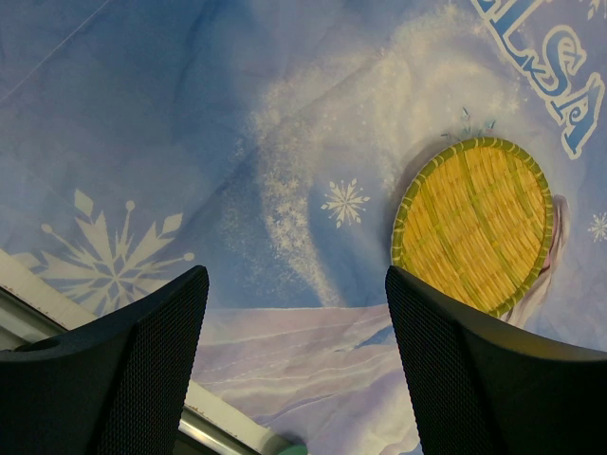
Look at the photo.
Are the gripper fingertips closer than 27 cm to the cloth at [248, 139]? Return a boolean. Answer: True
